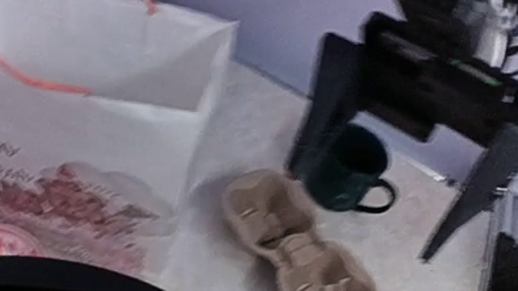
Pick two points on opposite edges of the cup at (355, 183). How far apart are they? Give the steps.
True span ≈ 10.7 cm
Edges: (335, 211), (385, 145)
Apparent span = √((385 - 335)² + (211 - 145)²) = 83 px
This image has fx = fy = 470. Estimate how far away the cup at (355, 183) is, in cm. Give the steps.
Distance = focal length × true span / apparent span = 470 × 10.7 / 83 = 60.6 cm
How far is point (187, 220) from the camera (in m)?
0.541
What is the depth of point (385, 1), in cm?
63.6
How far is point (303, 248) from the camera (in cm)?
50.0
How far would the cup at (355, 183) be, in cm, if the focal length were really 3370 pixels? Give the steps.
Distance = focal length × true span / apparent span = 3370 × 10.7 / 83 = 434.4 cm
